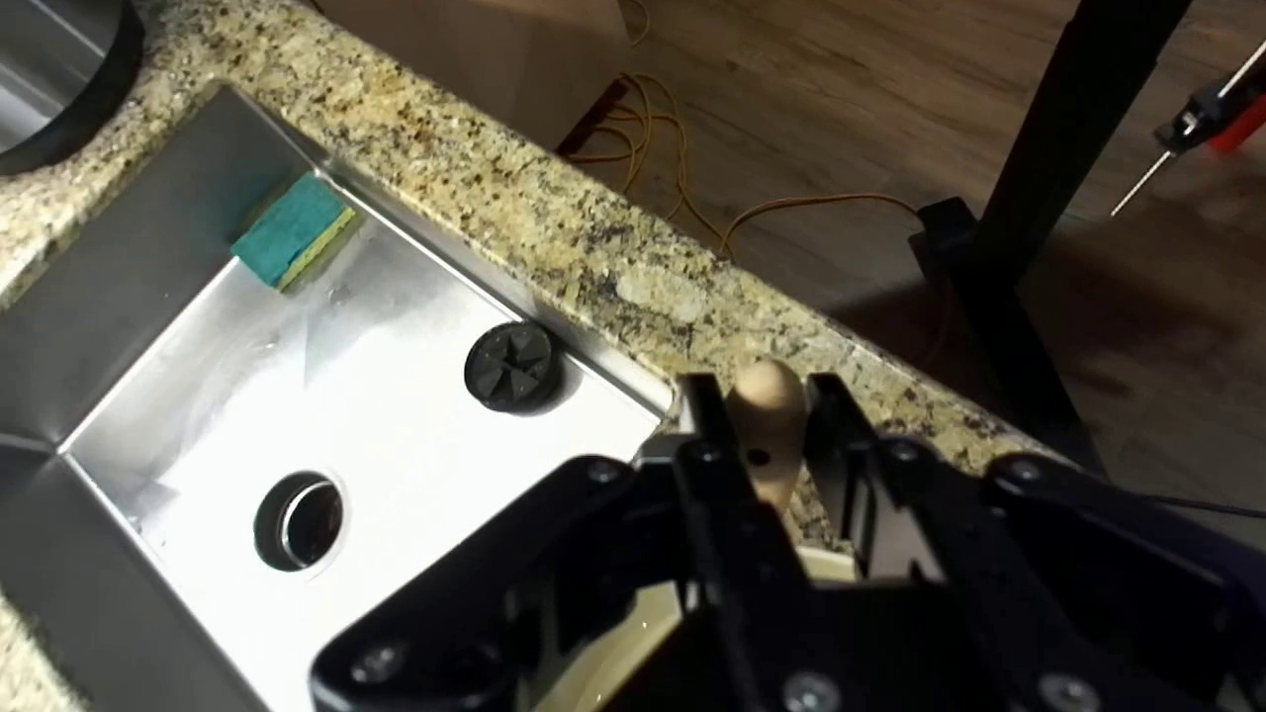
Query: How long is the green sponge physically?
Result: roughly 4.4 inches
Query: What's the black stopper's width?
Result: roughly 3.5 inches
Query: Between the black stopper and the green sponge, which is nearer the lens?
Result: the black stopper
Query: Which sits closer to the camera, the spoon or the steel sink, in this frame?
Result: the spoon
